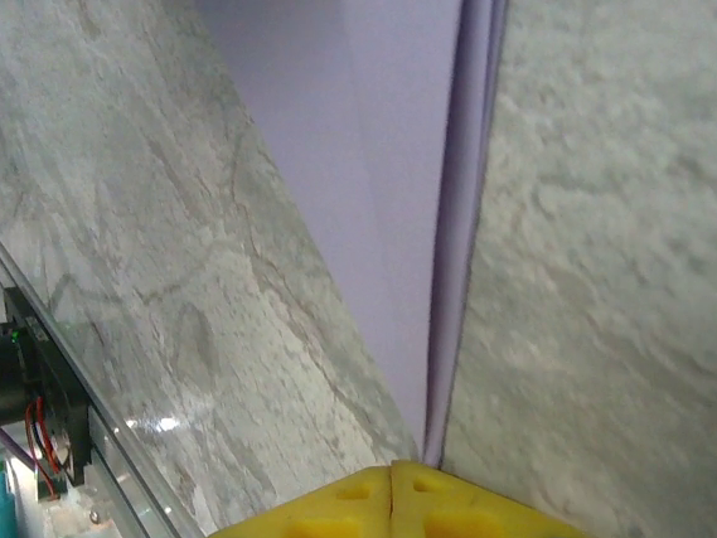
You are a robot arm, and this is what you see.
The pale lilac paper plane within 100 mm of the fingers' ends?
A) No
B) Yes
B) Yes
